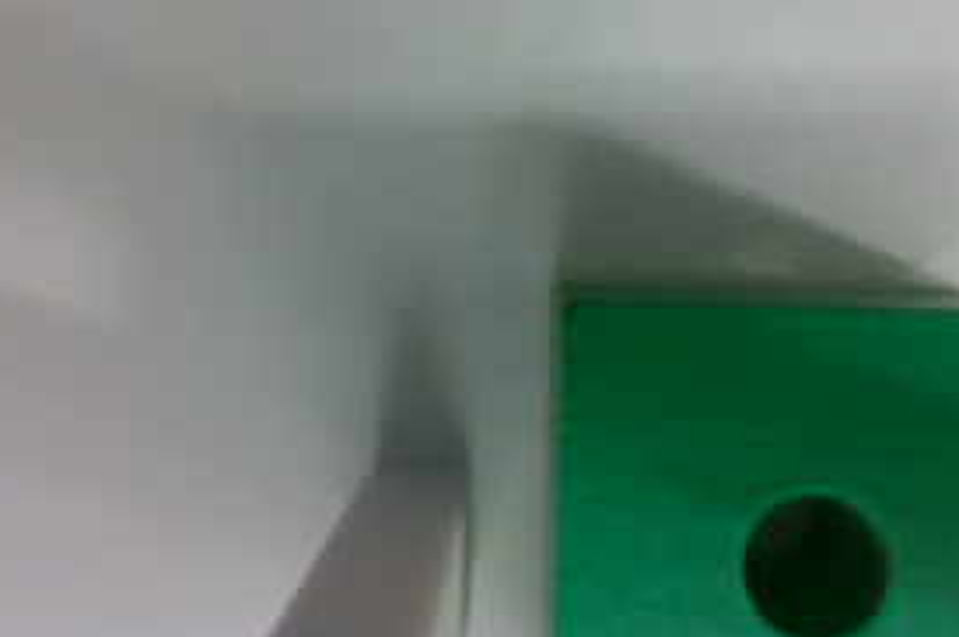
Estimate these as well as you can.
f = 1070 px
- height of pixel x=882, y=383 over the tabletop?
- 1.2 inches.
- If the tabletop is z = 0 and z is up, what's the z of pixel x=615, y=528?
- 1.2 inches.
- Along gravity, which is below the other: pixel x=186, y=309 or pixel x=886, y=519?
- Pixel x=186, y=309.
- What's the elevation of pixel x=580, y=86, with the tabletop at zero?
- 0.0 inches.
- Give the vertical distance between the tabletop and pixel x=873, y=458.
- 1.2 inches.
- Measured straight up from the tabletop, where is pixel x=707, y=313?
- 1.2 inches.
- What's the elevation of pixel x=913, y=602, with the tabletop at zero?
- 1.2 inches.
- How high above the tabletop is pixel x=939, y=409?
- 1.2 inches.
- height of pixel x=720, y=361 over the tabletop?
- 1.2 inches.
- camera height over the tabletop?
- 6.0 inches.
